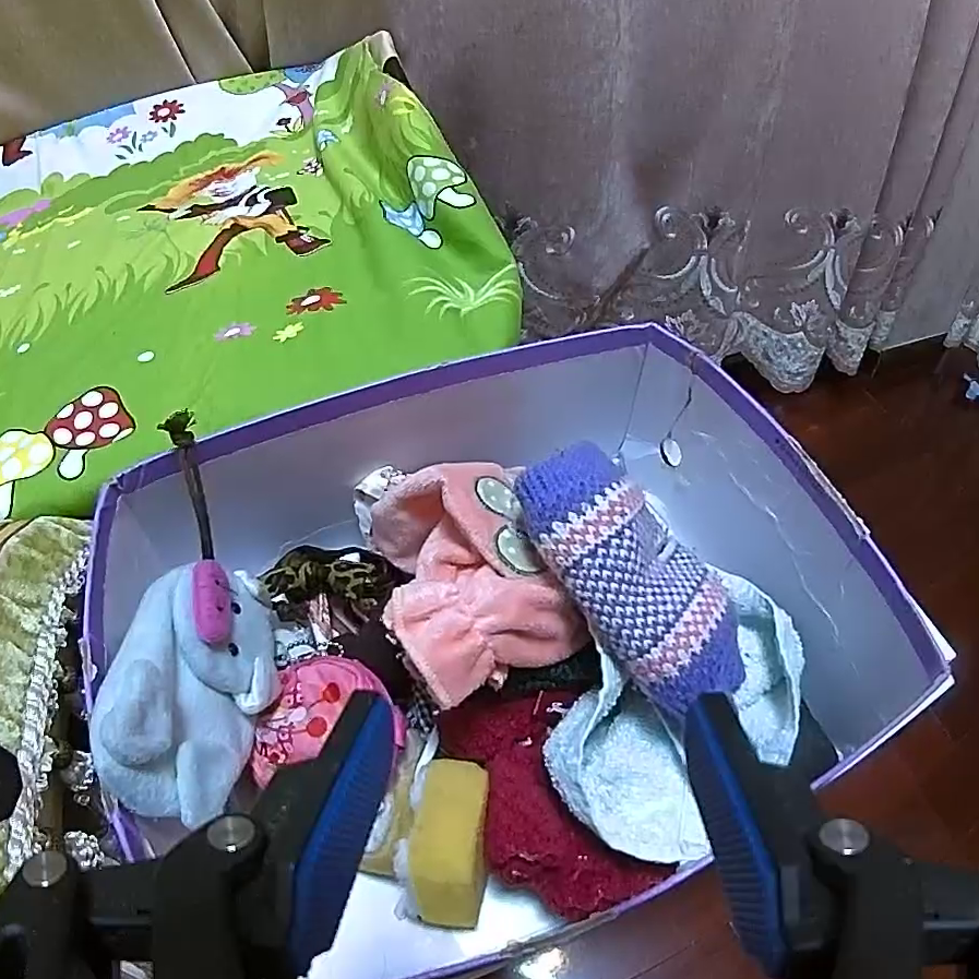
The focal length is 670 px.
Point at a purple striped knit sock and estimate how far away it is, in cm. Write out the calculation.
Position in the image: (630, 582)
Edge pixels: (529, 468), (737, 692)
Span in pixels = √((737 - 529)² + (692 - 468)²) = 306 px
Real span ≈ 11.4 cm
Depth = focal length · real span / span in pixels = 670 · 11.4 / 306 = 25.0 cm
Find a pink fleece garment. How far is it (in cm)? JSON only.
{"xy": [466, 604], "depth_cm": 24.4}
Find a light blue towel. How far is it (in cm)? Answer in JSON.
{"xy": [641, 767], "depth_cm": 24.2}
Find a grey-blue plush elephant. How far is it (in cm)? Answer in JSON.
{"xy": [182, 691], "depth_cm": 21.4}
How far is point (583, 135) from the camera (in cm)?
72.6
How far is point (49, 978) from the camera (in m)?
0.05
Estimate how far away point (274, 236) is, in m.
0.43
